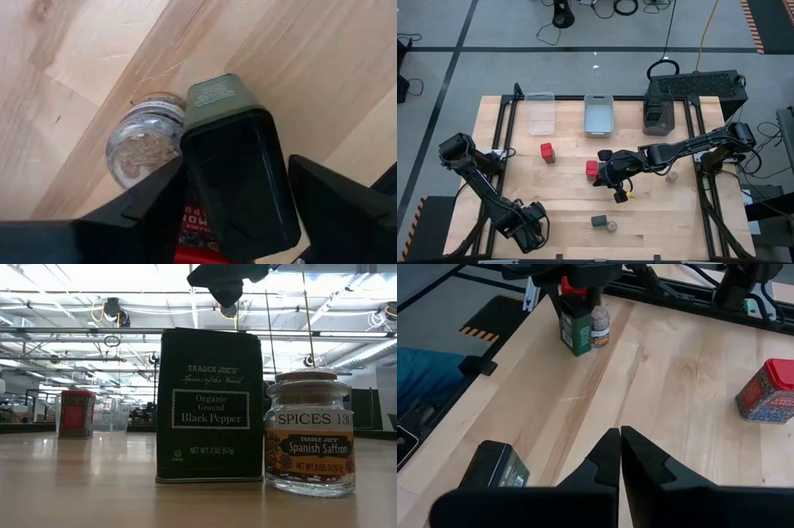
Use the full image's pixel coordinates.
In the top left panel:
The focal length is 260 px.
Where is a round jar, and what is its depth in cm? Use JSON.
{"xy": [140, 145], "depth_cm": 10.9}
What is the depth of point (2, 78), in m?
0.153
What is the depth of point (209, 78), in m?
0.157
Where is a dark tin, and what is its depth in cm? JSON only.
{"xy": [236, 177], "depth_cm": 8.6}
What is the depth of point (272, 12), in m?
0.146
